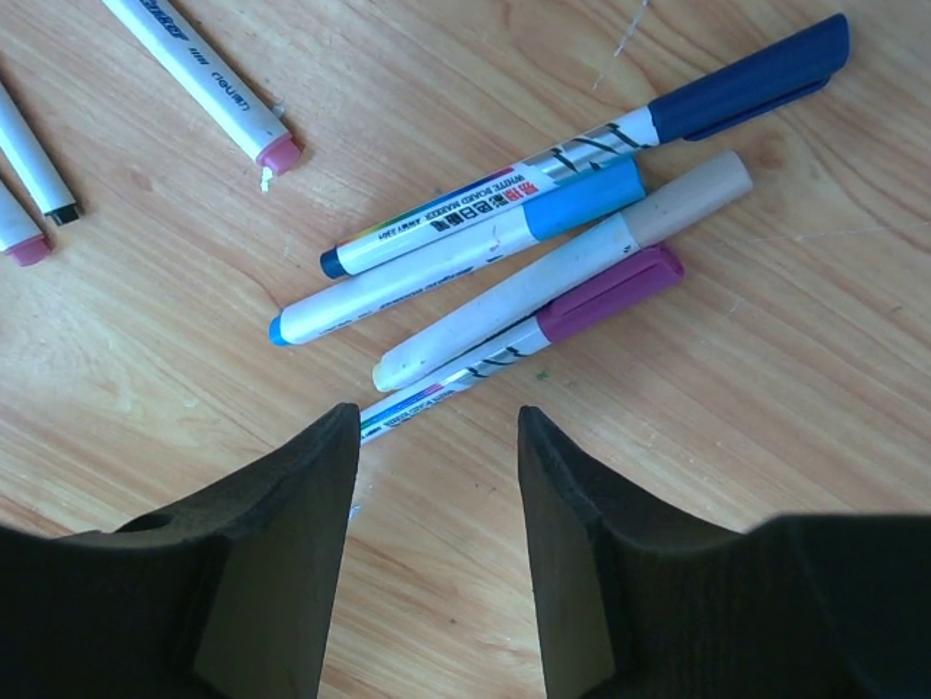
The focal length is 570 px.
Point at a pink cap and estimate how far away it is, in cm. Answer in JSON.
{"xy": [282, 153], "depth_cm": 15.7}
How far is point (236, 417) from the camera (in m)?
0.22
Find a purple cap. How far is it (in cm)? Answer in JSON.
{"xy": [642, 275], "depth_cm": 15.2}
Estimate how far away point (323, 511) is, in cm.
11.1
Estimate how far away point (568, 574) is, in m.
0.08
